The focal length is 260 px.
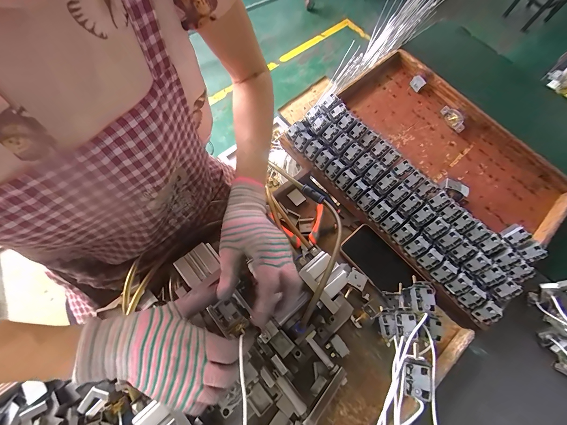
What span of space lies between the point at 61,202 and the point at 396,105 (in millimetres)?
666

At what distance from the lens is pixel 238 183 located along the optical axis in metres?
0.346

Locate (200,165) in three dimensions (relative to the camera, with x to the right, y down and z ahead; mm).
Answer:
(-114, -65, 354)

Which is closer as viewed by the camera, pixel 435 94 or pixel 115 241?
pixel 115 241

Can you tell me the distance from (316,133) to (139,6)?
364 mm

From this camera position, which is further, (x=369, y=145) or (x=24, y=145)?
(x=369, y=145)

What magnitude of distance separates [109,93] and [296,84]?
177.8cm

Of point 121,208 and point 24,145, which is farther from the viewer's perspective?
point 121,208

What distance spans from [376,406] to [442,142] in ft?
1.798

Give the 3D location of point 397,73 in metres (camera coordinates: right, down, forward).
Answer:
(0.284, -0.347, 0.643)

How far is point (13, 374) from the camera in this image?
0.238 m

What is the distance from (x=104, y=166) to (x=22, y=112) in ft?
0.207

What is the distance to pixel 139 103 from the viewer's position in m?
0.219

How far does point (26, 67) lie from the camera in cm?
16.4

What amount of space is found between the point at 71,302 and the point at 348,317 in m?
0.475

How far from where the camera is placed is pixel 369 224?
0.480 m

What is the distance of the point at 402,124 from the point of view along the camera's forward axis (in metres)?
0.595

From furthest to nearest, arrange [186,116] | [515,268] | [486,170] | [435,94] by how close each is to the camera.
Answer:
[435,94]
[486,170]
[515,268]
[186,116]

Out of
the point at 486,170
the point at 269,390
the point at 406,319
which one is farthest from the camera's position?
the point at 486,170

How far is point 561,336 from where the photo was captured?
1.432ft

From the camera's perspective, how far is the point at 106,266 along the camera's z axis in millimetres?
373

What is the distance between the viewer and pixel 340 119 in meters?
0.521

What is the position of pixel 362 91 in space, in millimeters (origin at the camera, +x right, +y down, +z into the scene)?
(197, -300, 641)
